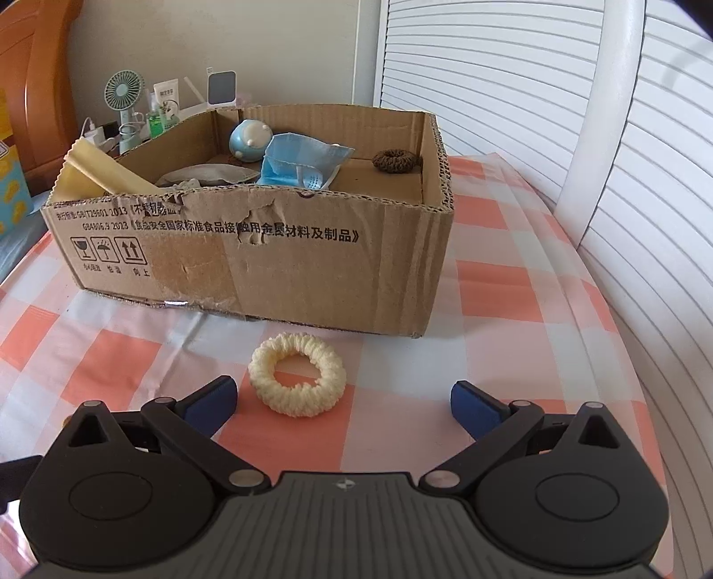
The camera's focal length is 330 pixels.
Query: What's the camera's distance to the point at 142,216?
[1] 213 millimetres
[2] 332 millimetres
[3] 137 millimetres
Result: [3] 137 millimetres
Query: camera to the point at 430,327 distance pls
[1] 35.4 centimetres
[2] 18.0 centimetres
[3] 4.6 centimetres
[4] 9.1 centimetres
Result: [2] 18.0 centimetres
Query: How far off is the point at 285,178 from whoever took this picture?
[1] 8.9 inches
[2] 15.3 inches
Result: [1] 8.9 inches
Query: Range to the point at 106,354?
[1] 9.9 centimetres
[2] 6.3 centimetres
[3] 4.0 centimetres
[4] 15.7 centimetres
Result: [4] 15.7 centimetres
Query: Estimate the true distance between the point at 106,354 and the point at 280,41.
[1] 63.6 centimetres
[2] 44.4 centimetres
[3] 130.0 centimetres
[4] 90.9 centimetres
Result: [4] 90.9 centimetres
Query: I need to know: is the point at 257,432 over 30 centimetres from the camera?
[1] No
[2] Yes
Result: [1] No
